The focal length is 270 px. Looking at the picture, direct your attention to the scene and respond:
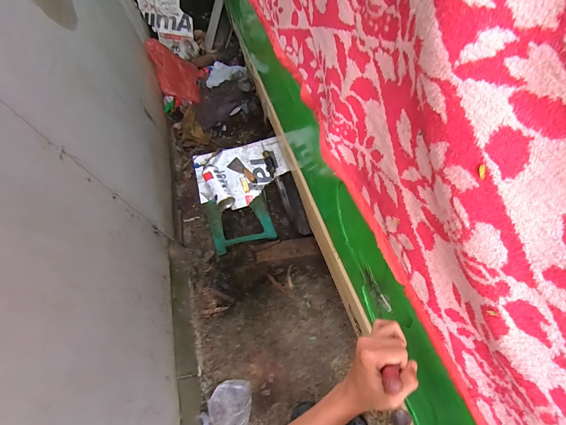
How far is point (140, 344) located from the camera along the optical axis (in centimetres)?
85.1

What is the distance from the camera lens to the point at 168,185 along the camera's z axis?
4.552 feet

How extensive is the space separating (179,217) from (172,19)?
4.157ft

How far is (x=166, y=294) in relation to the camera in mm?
1053

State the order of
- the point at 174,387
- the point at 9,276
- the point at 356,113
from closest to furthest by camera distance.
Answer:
the point at 356,113, the point at 9,276, the point at 174,387

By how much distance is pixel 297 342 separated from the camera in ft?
4.086

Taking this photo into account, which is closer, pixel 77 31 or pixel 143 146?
pixel 77 31

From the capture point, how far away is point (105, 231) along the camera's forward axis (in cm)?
84.8

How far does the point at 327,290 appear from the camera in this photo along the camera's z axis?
131.5cm

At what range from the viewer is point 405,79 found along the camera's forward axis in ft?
0.936

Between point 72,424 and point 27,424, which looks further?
point 72,424

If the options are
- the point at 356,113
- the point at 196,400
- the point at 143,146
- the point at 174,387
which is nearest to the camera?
the point at 356,113

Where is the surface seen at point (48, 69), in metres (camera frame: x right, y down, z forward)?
(-0.665, -0.402, 0.819)

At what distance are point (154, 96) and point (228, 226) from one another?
31.63 inches

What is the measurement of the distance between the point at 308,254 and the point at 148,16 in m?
1.715

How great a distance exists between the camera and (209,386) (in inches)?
45.67

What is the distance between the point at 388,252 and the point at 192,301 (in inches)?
46.34

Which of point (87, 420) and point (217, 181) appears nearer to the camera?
point (87, 420)

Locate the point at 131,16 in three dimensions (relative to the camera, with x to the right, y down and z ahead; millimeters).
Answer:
(-818, -1060, 1565)

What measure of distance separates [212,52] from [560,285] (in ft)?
6.469

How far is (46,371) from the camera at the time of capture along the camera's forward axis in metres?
0.564

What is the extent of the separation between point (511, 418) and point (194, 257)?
136.6 centimetres

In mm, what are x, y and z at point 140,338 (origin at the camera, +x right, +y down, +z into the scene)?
(-447, 399, 856)
